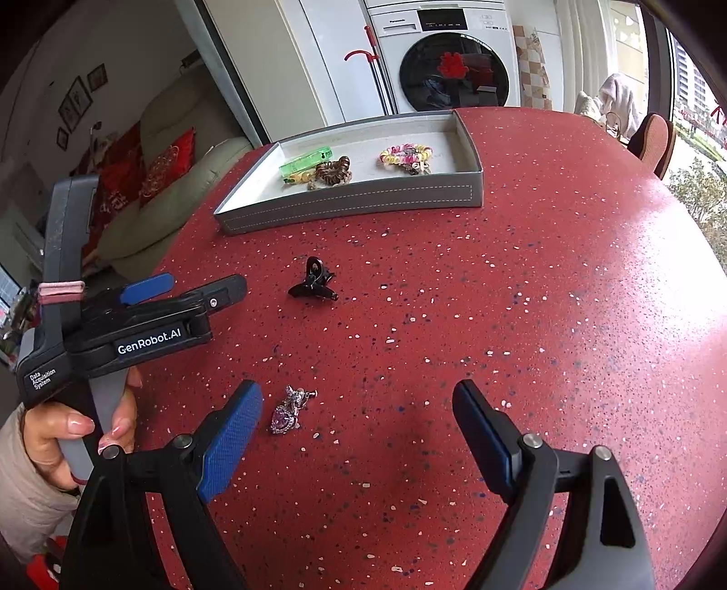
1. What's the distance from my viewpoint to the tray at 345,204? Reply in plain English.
From the viewpoint of this photo, the tray at 345,204 is 0.250 m away.
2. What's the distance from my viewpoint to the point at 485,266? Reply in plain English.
From the viewpoint of this photo, the point at 485,266 is 0.186 m away.
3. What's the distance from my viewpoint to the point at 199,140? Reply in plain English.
From the viewpoint of this photo, the point at 199,140 is 1.130 m away.
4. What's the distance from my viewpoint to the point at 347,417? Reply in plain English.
From the viewpoint of this photo, the point at 347,417 is 0.153 m away.
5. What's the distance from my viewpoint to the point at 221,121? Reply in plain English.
From the viewpoint of this photo, the point at 221,121 is 1.078 m away.
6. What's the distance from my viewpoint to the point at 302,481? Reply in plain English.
From the viewpoint of this photo, the point at 302,481 is 0.136 m away.
